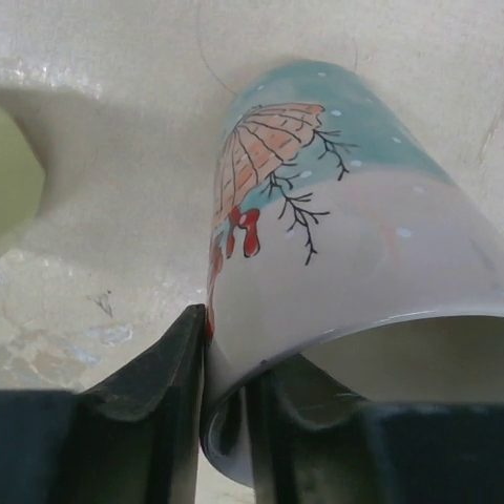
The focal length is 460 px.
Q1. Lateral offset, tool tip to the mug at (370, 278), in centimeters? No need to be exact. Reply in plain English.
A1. The horizontal offset in the image from the tool tip to the mug at (370, 278) is 3cm to the right.

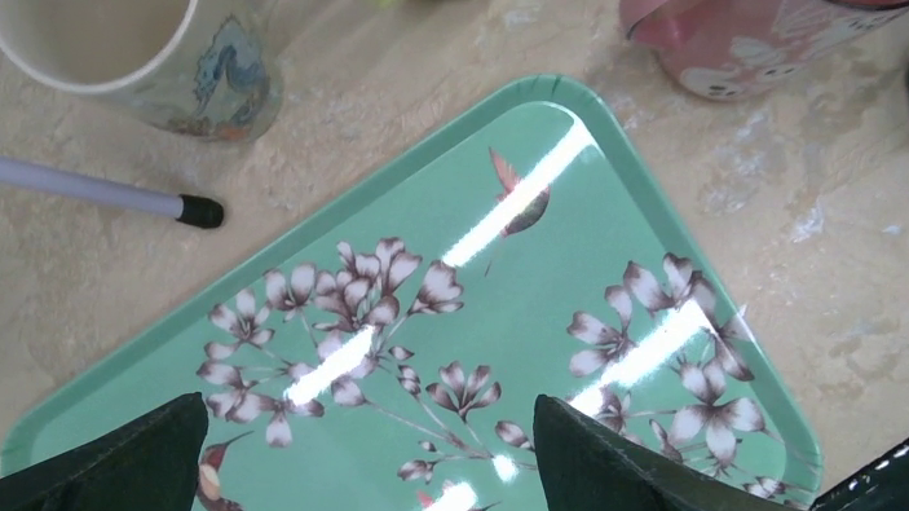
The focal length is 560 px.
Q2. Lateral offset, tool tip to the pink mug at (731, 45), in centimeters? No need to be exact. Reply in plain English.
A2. The horizontal offset in the image from the tool tip to the pink mug at (731, 45) is 17cm to the right.

